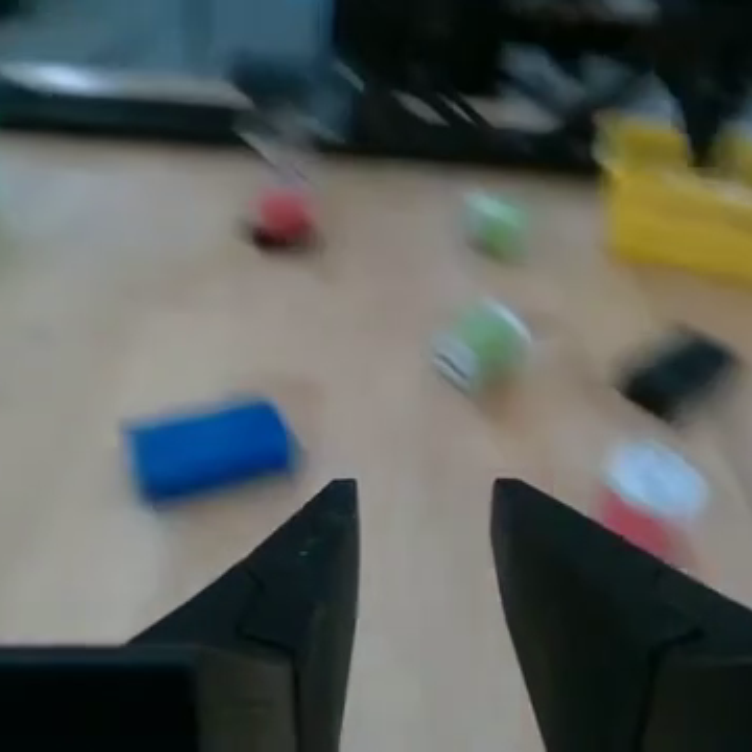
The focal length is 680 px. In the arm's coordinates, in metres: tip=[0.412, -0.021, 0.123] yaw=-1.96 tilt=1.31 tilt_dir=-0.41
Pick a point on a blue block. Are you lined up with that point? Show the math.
Blue block: pixel (207, 443)
Going straight down, the gripper lands: below the picture
Offset right in the picture ≈ -0.063 m
Offset up in the picture ≈ 0.127 m
Picture right, in the arm's axes = (cos(yaw), sin(yaw)) = (cos(-1.96), sin(-1.96)) = (-0.379, -0.925)
Picture up, in the arm's axes = (-sin(yaw), cos(yaw)) = (0.925, -0.379)
Move = offset right × picture right + offset up × picture up = -0.063 × (-0.379, -0.925) + 0.127 × (0.925, -0.379) = (0.141, 0.010) m
New position = tip + move = (0.412, -0.021) + (0.141, 0.010) = (0.553, -0.011) m
Distance to move = √(0.141² + 0.010²) = 0.141 m
Lined up (within 0.02 m)? 0.141 ≥ 0.02, so no
